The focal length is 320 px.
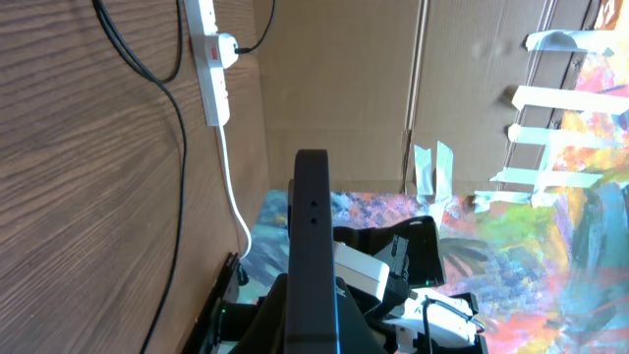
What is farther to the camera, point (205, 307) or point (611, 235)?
point (611, 235)

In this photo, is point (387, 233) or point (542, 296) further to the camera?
point (542, 296)

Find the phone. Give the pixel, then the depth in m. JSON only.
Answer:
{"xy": [314, 231], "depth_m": 0.086}

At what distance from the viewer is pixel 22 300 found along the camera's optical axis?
23.9 centimetres

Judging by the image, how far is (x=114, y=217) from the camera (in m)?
0.335

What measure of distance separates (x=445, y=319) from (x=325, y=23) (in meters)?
0.739

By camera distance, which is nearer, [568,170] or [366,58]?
[366,58]

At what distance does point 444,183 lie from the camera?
1020 mm

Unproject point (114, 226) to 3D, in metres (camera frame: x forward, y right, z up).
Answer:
(0.335, -0.212, -0.052)

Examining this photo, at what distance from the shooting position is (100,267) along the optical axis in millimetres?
315

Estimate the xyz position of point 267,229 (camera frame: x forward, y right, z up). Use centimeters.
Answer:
(114.7, -17.1, -18.6)

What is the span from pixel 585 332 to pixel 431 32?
4.414 feet

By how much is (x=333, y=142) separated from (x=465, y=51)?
0.432 m

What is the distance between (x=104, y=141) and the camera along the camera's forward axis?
1.045ft

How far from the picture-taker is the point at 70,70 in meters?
0.276

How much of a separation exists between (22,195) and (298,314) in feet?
0.898

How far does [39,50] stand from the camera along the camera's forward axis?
248 millimetres

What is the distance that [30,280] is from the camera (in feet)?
0.802
